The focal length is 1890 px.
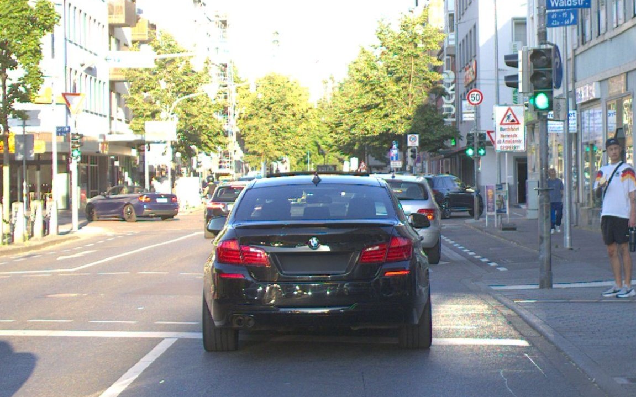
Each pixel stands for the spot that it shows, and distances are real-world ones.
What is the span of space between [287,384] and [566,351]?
305cm

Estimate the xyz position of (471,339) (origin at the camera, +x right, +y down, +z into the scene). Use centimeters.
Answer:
(134, 122, 1646)

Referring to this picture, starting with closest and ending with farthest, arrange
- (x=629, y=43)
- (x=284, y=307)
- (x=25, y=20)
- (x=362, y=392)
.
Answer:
(x=362, y=392), (x=284, y=307), (x=629, y=43), (x=25, y=20)

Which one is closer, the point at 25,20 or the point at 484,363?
the point at 484,363

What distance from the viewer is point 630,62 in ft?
150

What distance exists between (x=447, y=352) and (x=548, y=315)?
3973mm

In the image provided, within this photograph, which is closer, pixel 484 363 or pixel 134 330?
pixel 484 363

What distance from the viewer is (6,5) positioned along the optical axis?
143ft

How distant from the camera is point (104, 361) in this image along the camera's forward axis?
15.3 m

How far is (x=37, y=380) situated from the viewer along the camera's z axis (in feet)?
46.5

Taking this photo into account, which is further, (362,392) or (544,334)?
(544,334)

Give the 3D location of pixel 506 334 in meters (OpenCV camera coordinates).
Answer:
(1.71, 1.22, 17.05)

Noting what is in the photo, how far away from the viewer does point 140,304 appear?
21320 mm

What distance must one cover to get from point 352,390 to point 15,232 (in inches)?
1353

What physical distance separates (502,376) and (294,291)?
181 cm

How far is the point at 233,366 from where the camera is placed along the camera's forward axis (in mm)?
14805

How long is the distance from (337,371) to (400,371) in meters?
0.48

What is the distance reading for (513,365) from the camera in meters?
14.4

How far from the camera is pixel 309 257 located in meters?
14.6

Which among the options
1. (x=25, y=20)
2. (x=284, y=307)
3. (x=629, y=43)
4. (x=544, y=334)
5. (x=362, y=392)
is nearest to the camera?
(x=362, y=392)

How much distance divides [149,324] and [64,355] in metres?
3.12

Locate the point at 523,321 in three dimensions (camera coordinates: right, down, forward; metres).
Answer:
(2.03, 1.21, 18.67)

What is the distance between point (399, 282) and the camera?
563 inches
